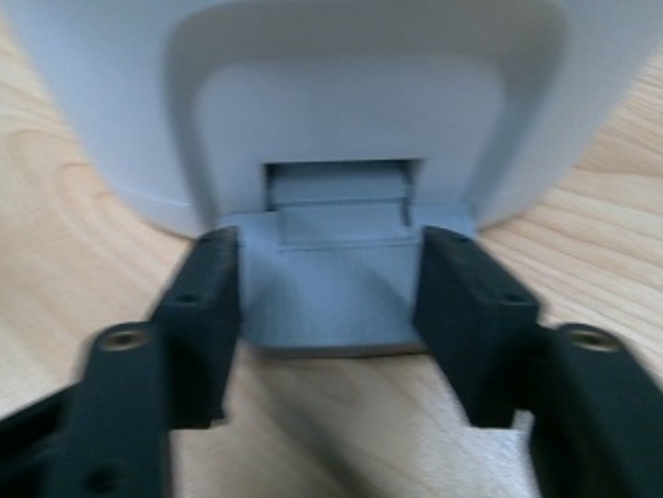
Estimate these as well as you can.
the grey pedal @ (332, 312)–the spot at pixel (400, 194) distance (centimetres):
3
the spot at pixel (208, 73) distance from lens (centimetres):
8
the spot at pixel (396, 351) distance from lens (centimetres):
11
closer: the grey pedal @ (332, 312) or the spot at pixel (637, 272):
grey pedal @ (332, 312)
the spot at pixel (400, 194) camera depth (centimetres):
11
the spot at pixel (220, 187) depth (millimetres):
112
